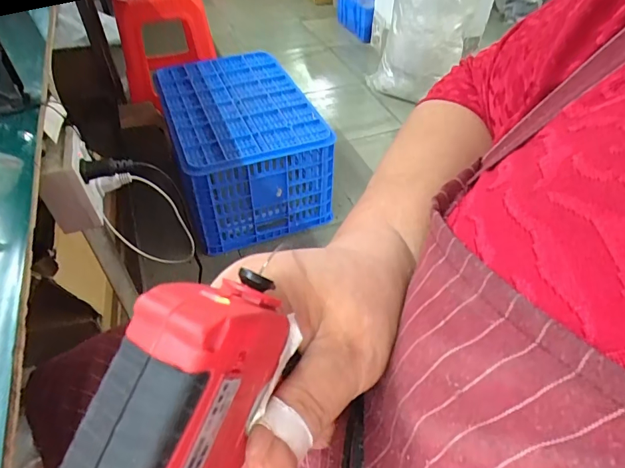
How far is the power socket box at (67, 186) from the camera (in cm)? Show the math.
Edge pixels: (66, 126), (96, 227)
Real size ≈ 12.0 cm
Size in pixels = √((96 - 66)² + (227 - 126)²) = 105 px
Focal length ≈ 420 px
Depth = focal length × real size / size in pixels = 420 × 12.0 / 105 = 48.0 cm
